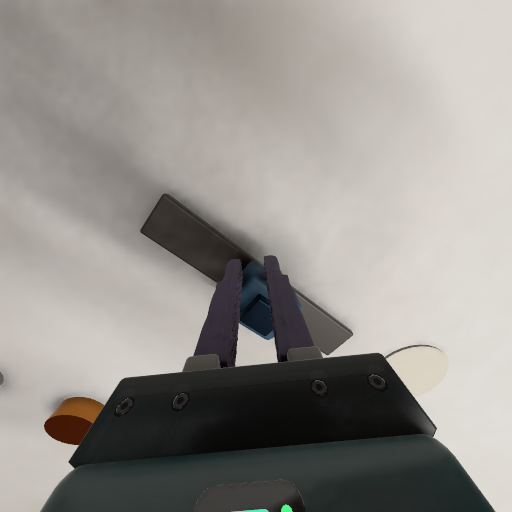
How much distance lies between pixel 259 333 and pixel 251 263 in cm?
6.5

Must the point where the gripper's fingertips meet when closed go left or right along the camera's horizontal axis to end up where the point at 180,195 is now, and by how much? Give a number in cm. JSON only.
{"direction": "left", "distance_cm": 6.6}

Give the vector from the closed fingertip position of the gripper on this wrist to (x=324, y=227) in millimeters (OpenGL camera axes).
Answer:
(71, 37, -22)

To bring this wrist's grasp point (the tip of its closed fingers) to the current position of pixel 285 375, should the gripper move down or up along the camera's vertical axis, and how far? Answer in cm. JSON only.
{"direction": "down", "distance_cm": 2.5}

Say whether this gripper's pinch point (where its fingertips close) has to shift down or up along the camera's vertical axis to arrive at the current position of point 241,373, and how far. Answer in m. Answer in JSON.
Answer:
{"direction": "down", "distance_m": 0.026}

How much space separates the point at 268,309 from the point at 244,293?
2.4cm

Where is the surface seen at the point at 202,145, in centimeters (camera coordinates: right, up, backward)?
(-4.5, 9.3, -16.0)

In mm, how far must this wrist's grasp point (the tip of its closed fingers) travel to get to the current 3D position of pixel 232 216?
53

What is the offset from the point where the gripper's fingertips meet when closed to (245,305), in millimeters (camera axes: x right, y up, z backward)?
(-6, -34, 4)

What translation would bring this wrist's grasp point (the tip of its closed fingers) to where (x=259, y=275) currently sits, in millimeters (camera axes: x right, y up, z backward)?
(6, -8, 9)

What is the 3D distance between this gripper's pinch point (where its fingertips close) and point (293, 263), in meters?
0.06

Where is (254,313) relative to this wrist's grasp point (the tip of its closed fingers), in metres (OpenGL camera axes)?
(0.001, -0.038, 0.013)

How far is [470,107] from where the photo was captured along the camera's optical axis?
0.517ft

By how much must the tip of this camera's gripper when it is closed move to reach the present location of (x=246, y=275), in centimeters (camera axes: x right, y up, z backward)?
(-0.6, -0.8, 0.4)

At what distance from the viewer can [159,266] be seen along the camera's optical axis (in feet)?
0.65

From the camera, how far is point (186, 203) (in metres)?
0.18

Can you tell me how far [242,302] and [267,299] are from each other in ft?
0.07

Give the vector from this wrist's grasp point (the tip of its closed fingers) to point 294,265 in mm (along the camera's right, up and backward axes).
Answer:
(44, -1, -36)

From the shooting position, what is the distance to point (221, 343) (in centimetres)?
8.1

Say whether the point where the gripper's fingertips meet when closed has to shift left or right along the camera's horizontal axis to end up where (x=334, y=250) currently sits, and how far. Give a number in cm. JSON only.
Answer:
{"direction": "right", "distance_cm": 8.5}
